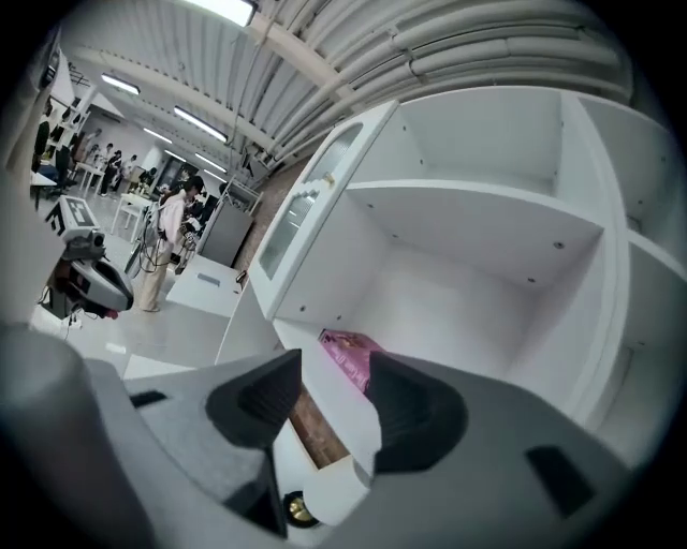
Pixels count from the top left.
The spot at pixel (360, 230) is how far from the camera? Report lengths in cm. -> Roughly 37.2 cm
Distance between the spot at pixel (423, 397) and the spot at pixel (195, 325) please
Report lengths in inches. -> Roughly 52.7 in
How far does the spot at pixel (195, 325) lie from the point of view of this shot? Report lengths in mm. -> Roughly 876 mm
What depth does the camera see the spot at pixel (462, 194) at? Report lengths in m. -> Roughly 0.156 m
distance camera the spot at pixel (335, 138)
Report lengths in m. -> Roughly 0.457 m
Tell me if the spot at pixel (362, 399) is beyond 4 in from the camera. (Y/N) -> Y
